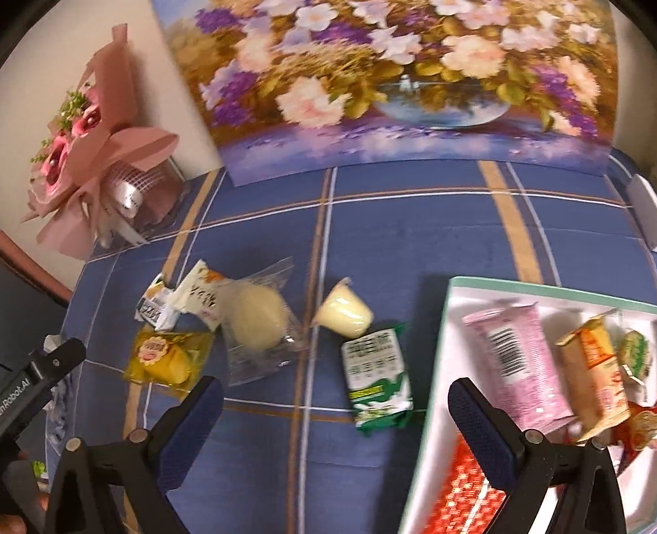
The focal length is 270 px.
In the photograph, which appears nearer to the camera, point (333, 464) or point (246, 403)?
point (333, 464)

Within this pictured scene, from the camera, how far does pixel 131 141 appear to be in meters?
0.243

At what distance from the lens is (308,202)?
0.324 metres

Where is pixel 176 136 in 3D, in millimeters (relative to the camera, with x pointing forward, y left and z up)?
(255, 177, 158)

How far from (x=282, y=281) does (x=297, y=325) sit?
4.2 centimetres

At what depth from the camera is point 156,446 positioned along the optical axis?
53 millimetres

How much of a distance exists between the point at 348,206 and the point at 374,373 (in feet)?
0.623

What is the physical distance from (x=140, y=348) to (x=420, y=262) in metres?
0.299

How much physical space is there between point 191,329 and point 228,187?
0.236 metres

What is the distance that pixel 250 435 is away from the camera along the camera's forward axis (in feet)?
0.629

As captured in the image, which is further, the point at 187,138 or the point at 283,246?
the point at 187,138

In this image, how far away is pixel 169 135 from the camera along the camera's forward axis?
249 mm

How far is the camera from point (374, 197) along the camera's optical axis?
0.300 m

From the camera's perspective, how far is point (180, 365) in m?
0.221

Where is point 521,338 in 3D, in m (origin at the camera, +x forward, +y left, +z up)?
(0.144, -0.131, -0.044)

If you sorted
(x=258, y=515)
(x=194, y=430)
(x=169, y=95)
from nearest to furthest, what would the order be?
(x=194, y=430) → (x=258, y=515) → (x=169, y=95)

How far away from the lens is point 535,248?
0.214m

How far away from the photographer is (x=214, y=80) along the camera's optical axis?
10.42 inches

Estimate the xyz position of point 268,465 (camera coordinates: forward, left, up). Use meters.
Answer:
(0.173, 0.051, -0.160)

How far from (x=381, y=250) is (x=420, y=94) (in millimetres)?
194

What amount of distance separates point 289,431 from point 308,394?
35mm

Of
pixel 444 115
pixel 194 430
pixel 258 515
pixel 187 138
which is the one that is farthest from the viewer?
pixel 187 138

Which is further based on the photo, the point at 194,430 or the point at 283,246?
the point at 283,246
